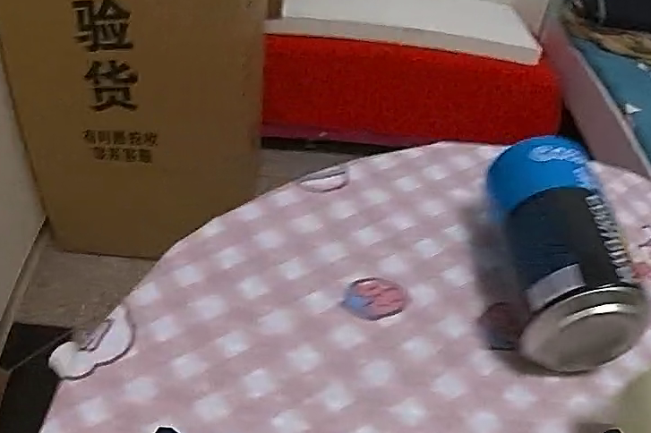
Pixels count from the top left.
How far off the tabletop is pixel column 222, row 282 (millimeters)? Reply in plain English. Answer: Its height is 0mm.
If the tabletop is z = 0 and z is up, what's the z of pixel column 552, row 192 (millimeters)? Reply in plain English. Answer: Its height is 62mm.
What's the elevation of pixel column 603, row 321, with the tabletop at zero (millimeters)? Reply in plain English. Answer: It's 48mm up.
